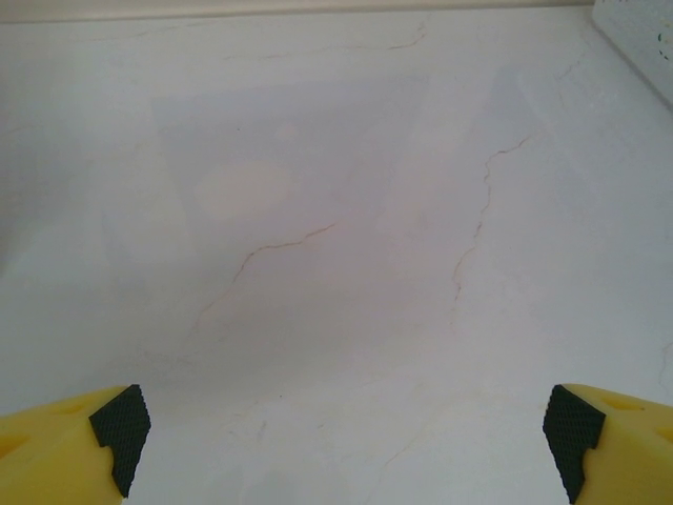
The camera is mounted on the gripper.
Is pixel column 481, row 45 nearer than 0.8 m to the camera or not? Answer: yep
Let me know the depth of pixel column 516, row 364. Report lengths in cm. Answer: about 28.9 cm
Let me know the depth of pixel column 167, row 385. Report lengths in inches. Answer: about 9.9 in
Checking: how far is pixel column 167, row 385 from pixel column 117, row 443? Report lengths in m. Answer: about 0.182 m
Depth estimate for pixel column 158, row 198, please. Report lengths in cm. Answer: about 31.7 cm
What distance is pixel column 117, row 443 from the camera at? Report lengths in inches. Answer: about 3.3 in
